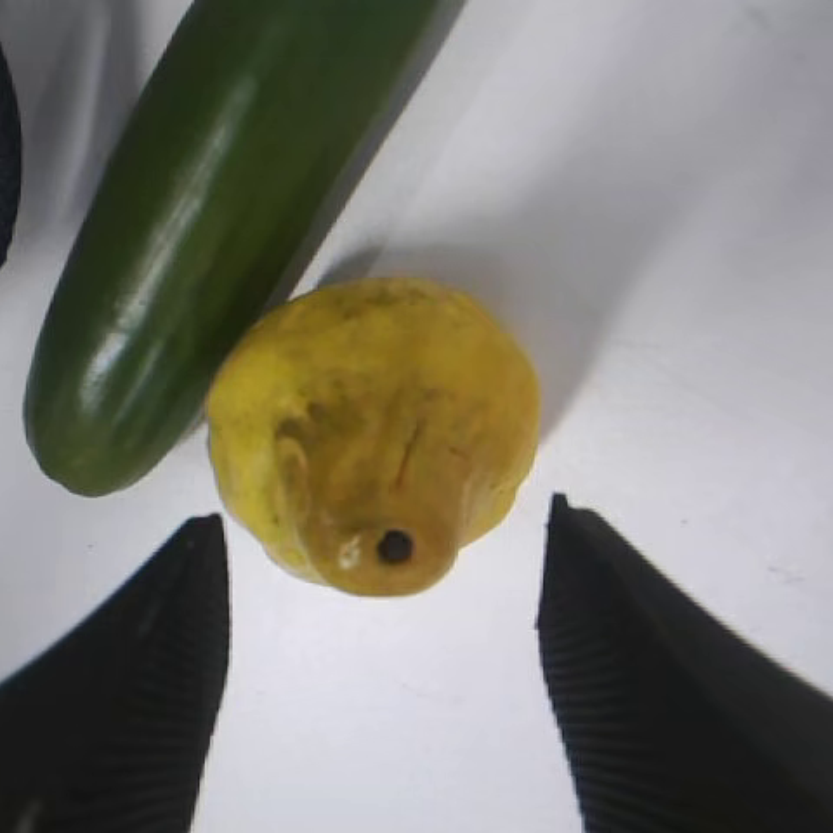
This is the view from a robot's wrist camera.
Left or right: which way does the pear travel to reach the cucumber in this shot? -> left
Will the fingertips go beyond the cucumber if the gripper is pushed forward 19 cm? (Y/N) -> Y
